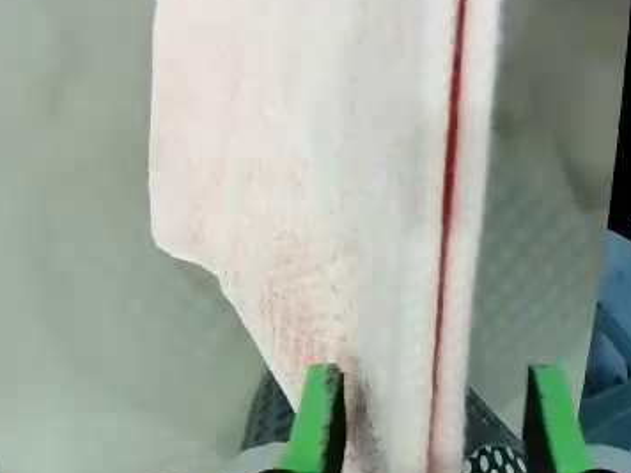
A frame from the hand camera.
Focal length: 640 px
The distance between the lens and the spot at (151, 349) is 21 in.
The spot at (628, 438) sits 46 in from the camera.
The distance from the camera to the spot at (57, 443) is 22 in.
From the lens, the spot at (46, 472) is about 22 in away.
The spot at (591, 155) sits 20 in from the camera.
